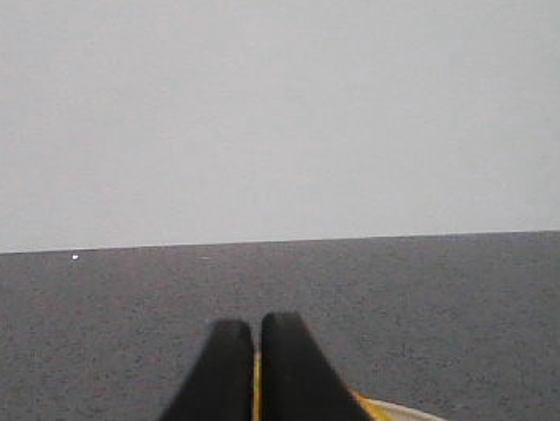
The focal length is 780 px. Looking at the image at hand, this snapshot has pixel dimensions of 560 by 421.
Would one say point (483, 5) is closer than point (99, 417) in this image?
No

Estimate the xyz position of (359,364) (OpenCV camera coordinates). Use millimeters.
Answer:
(47, 91, 474)

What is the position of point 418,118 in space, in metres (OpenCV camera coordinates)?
(0.112, -0.075, 0.641)

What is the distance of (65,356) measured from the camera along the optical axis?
0.486 m

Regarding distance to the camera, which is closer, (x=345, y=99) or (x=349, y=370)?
(x=349, y=370)

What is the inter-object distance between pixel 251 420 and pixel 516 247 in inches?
23.26

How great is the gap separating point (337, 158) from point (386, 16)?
122 mm

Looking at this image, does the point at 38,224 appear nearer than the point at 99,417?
No

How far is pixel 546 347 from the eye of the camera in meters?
0.491

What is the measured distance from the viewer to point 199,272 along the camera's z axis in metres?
0.611

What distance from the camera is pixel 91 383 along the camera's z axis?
45.7 centimetres

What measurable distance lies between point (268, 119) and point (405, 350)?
0.758 ft

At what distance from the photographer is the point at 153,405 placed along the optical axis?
0.435 m

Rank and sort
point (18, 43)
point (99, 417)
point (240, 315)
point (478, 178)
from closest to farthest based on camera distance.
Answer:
point (99, 417)
point (240, 315)
point (18, 43)
point (478, 178)

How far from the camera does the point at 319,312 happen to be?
21.41 inches

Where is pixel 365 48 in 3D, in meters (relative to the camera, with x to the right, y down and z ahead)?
(0.068, -0.129, 0.620)

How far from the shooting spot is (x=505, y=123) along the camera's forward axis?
2.130 ft

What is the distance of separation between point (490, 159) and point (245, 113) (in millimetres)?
213

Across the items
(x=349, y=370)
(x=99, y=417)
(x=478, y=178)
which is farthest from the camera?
(x=478, y=178)

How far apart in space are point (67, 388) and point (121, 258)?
20.4 cm

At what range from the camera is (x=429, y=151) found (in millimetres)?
657

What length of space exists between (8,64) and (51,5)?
5.8cm

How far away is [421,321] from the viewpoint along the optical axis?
524mm
